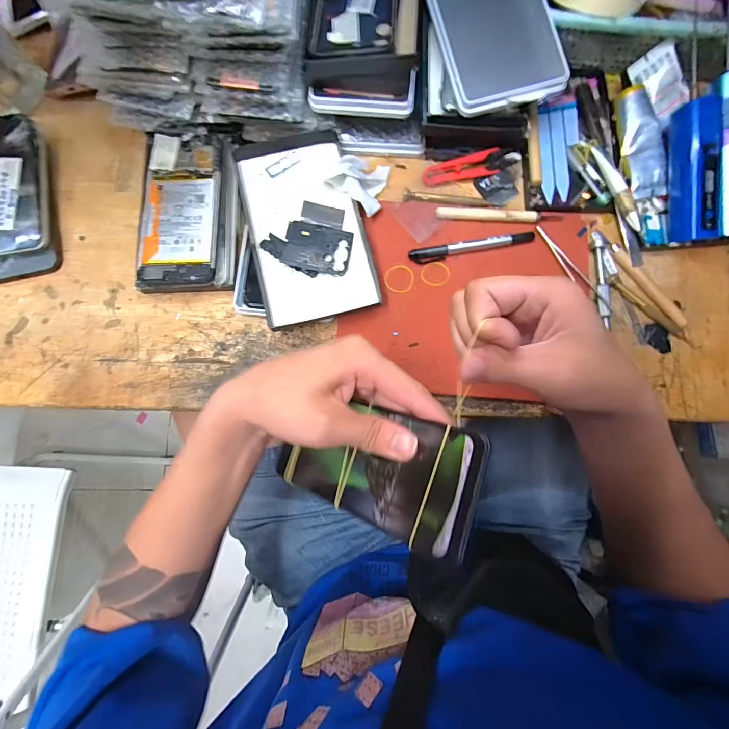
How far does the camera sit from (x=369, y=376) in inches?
8.97

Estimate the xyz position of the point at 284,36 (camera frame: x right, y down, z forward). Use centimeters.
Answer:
(-6.4, -26.1, 29.7)

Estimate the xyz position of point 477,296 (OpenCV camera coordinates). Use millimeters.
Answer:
(66, -40, 218)

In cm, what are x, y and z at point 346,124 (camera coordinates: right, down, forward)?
(-1.8, -24.6, 38.2)

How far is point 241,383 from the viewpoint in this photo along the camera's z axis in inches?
9.32

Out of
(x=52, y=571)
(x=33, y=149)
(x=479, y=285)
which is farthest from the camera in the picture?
(x=52, y=571)

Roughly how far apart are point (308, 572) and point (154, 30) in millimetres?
561

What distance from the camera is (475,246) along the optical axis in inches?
14.76

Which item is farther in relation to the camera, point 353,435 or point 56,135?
point 56,135

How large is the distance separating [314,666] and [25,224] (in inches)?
18.37

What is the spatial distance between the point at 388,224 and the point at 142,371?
0.283 m

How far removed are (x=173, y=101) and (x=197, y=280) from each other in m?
0.164

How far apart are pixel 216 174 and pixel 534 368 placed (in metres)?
0.348

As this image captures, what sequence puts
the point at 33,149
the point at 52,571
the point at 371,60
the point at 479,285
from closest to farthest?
1. the point at 479,285
2. the point at 371,60
3. the point at 33,149
4. the point at 52,571

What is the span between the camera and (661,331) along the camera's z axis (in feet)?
1.212

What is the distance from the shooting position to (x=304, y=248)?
0.357 metres

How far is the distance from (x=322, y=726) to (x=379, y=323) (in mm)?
295

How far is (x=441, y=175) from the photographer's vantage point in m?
0.389

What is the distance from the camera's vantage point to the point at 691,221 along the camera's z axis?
35.6 cm

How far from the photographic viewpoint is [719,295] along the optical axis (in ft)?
1.225

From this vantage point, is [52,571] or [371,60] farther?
[52,571]

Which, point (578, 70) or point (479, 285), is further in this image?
point (578, 70)

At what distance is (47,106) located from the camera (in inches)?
15.90
